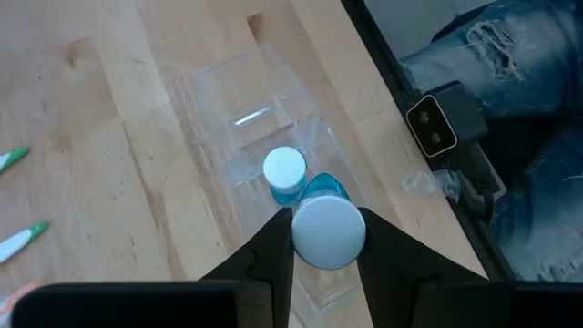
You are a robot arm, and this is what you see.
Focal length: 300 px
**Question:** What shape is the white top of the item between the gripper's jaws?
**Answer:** The white top is round.

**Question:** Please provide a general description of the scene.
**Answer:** A black gripper is positioned over a light wooden table, with a white-topped blue item between its jaws and a similar item nearby in a clear plastic container. Slender white and green objects lie at the left. On the right, beyond the table's edge, a person in ripped blue jeans is partly visible near a black device.

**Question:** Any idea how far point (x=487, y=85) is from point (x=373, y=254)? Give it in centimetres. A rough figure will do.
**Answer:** about 53 centimeters

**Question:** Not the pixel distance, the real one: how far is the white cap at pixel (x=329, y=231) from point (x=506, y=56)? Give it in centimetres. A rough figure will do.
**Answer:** about 56 centimeters

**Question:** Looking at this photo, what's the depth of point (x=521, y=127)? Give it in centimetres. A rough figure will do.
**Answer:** about 52 centimeters

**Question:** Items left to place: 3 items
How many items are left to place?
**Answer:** 3 items

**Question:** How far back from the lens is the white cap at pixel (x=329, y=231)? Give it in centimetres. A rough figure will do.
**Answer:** about 9 centimeters

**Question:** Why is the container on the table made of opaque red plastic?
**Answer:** The container is not opaque red; it is clear and transparent.

